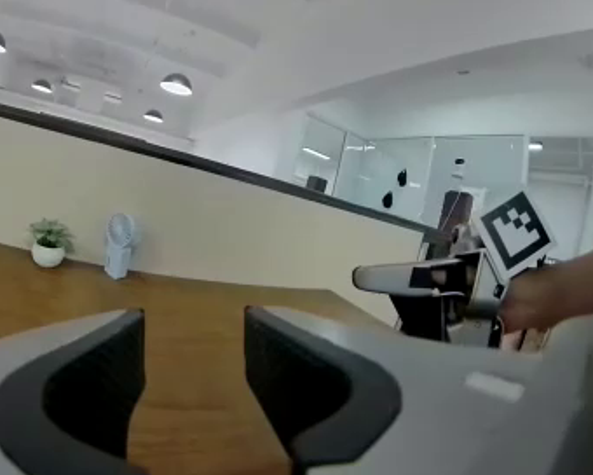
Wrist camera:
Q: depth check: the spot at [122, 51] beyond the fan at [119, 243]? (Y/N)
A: Y
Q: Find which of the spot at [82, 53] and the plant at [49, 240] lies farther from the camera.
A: the spot at [82, 53]
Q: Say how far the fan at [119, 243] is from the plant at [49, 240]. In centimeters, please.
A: approximately 13 centimeters
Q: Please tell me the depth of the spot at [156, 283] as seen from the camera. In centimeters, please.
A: approximately 48 centimeters
